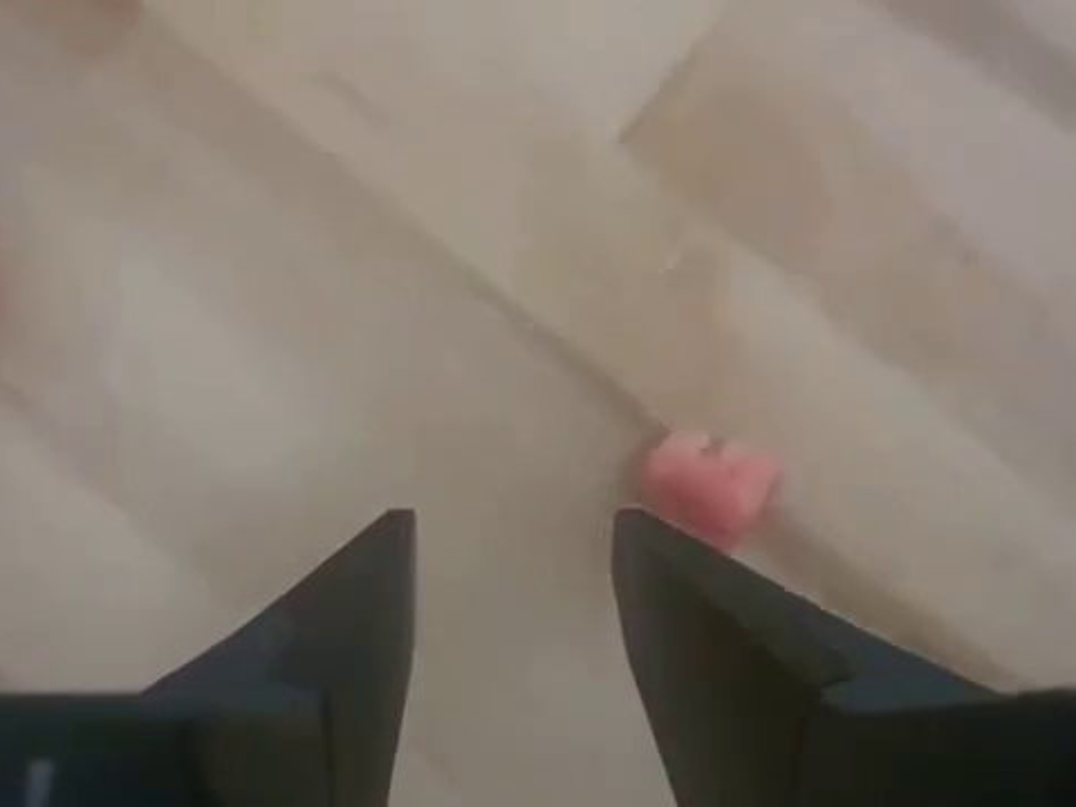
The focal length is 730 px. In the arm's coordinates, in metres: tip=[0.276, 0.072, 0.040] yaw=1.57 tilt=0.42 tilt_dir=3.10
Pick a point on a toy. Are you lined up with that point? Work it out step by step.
Toy: pixel (709, 478)
Where the gripper would land: (500, 505)
Offset right in the image ≈ 0.041 m
Offset up in the image ≈ 0.006 m
Image right, in the arm's axes = (cos(yaw), sin(yaw)) = (cos(1.57), sin(1.57)) = (0.001, 1.000)
Image up, in the arm's axes = (-sin(yaw), cos(yaw)) = (-1.000, 0.001)
Move = offset right * image right + offset up * image up = 0.041 * (0.001, 1.000) + 0.006 * (-1.000, 0.001) = (-0.006, 0.041) m
Goal = tip + move = (0.276, 0.072) + (-0.006, 0.041) = (0.270, 0.113) m
Length of the move = sqrt((-0.006)^2 + 0.041^2) = 0.041 m
Lined up (within 0.02 m)? 0.041 >= 0.02, so no
